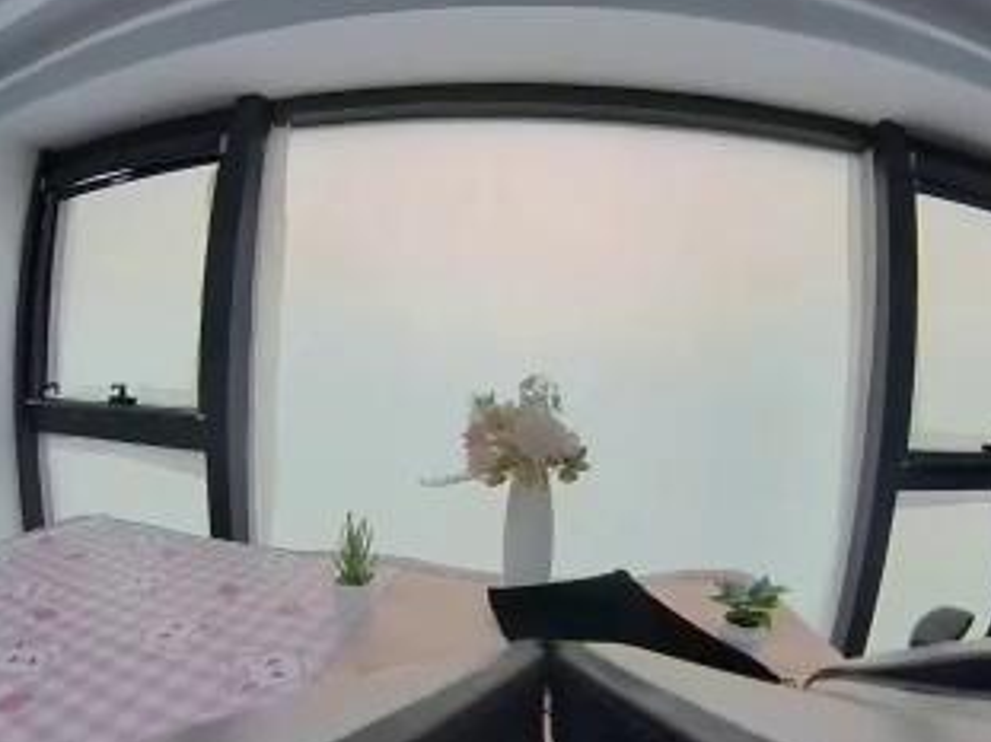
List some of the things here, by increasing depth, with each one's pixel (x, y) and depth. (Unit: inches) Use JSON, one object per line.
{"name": "green potted plant", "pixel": [750, 606], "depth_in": 22.0}
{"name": "green potted plant", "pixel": [355, 552], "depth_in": 24.5}
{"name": "black cloth", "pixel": [616, 606], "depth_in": 26.5}
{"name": "white flower vase", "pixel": [527, 539], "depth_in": 26.8}

